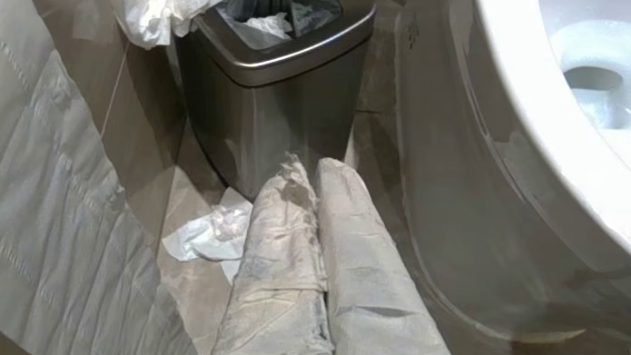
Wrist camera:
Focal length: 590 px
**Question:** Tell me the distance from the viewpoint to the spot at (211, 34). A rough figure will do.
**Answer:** It's 57 centimetres away.

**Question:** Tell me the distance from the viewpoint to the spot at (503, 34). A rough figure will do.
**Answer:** It's 42 centimetres away.

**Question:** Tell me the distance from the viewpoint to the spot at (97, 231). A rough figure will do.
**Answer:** It's 28 centimetres away.

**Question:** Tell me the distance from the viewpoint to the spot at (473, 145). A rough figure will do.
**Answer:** It's 56 centimetres away.

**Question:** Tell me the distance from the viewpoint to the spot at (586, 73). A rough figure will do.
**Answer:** It's 66 centimetres away.

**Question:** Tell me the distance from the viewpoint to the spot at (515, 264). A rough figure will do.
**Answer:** It's 62 centimetres away.

